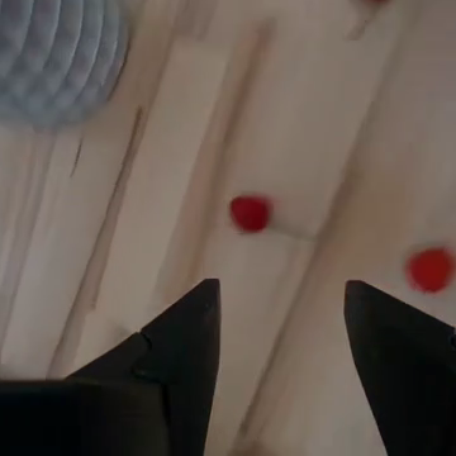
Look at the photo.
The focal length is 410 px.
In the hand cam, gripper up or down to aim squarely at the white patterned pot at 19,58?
up

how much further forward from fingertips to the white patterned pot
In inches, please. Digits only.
5.0

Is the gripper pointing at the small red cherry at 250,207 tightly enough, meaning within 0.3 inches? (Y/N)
N.

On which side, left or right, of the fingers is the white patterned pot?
left

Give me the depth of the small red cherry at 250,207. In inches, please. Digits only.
10.1

